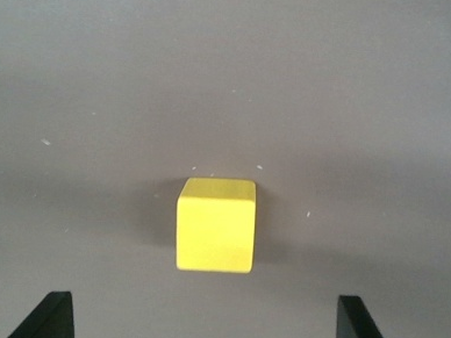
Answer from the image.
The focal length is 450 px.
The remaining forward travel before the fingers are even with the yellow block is 4.6 inches.
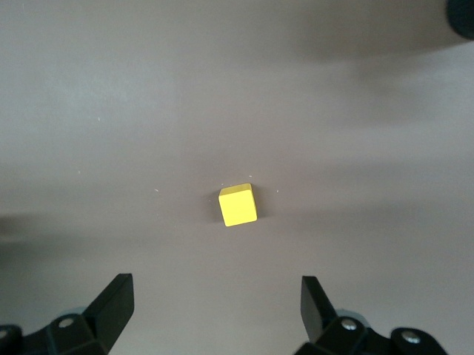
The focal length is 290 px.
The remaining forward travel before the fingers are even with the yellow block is 10.3 inches.
